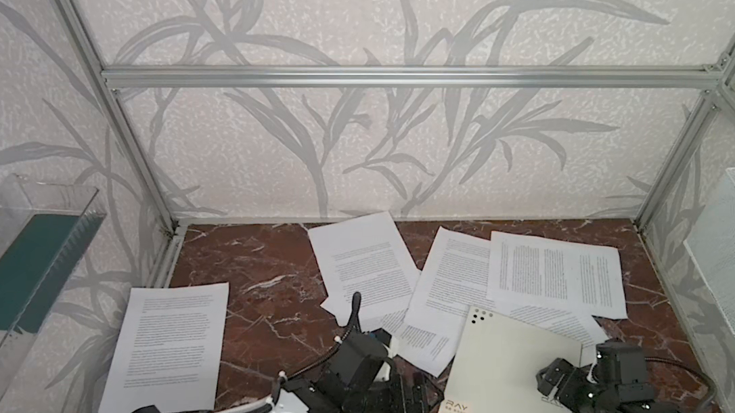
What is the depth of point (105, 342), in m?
1.014
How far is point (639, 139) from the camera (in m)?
1.111
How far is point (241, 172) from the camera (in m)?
1.163
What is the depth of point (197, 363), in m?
0.989
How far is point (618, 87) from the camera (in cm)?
101.9
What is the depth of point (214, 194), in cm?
121.2
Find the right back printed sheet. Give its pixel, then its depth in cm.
(585, 278), 113.8 cm
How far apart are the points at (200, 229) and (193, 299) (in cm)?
21.5
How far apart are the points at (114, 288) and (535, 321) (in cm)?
89.3
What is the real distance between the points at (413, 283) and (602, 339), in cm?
41.2
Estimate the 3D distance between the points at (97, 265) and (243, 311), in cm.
29.6
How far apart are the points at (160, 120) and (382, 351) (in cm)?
72.2
